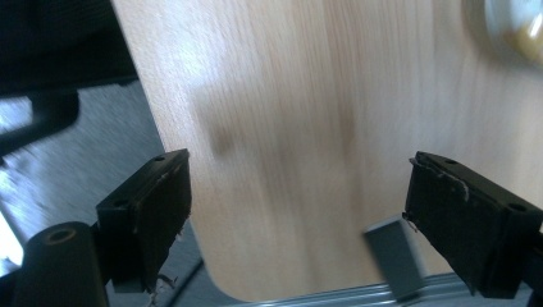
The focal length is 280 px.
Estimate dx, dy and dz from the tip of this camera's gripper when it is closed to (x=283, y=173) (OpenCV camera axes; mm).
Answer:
(-3, 3, 19)

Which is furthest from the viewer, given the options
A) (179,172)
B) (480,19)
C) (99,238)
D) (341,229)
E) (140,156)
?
(140,156)

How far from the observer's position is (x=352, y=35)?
0.112 metres

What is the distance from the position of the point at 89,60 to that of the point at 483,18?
11.46 inches

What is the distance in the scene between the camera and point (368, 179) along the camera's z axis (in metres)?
0.132

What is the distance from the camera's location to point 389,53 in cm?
11.4

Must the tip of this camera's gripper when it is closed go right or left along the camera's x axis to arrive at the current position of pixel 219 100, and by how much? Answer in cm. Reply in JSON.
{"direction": "left", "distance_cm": 3.1}

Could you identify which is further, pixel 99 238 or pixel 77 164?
pixel 77 164

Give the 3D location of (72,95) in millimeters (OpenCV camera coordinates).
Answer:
(-236, -69, 328)

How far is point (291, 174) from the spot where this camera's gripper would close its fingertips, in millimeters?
19

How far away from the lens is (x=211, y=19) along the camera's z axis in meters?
0.110

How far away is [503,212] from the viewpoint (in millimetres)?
60

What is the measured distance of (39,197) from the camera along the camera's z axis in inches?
33.36

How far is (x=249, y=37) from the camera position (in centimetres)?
11.2

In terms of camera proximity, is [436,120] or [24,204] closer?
[436,120]

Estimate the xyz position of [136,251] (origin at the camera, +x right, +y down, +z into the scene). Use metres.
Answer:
(-0.031, 0.023, 0.064)

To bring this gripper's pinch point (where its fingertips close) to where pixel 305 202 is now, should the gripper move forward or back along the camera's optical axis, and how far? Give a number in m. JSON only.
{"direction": "forward", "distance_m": 0.024}

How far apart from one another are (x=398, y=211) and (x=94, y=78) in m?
0.288

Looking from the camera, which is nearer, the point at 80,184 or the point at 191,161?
the point at 191,161

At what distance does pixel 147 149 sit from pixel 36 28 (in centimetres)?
64.6

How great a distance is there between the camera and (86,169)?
81.1 centimetres

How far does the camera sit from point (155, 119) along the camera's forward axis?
123 millimetres

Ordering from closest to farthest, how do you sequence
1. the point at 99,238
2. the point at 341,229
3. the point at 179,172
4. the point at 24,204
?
the point at 99,238
the point at 179,172
the point at 341,229
the point at 24,204

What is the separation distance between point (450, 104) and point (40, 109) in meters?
0.404

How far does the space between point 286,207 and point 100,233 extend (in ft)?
0.289

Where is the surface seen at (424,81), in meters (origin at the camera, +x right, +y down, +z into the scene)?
(0.065, -0.031, 0.117)
